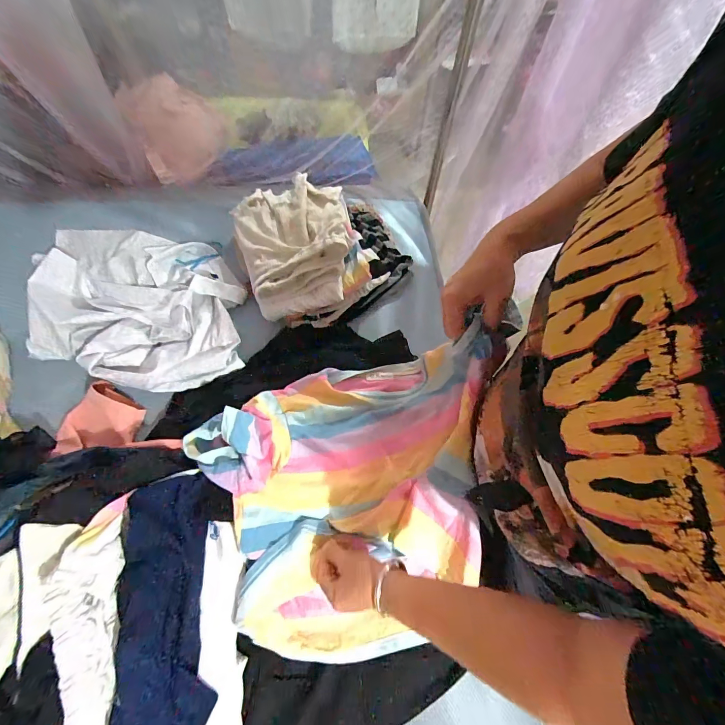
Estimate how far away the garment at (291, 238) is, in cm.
70.2
